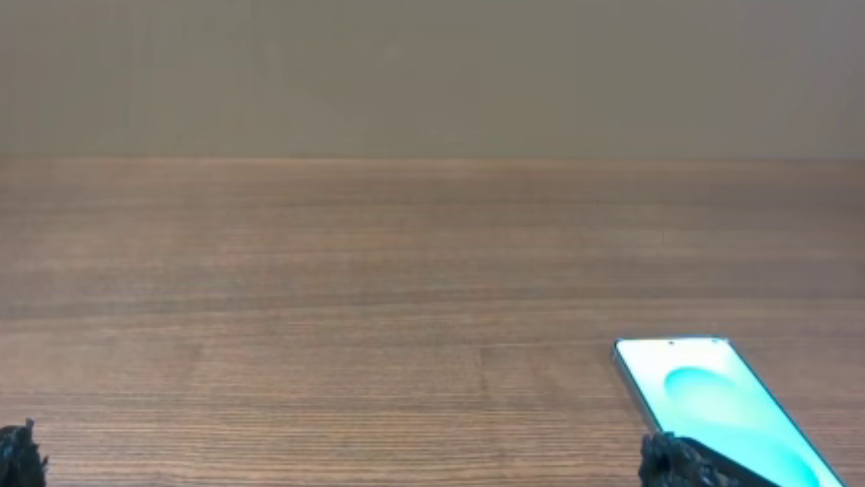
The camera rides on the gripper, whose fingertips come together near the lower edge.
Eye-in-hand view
Prompt: Left or right of the claw is the phone?
Response: right

Prompt: From the fingertips, how far forward (along the gripper axis) is the phone?
Response: approx. 19.5 centimeters

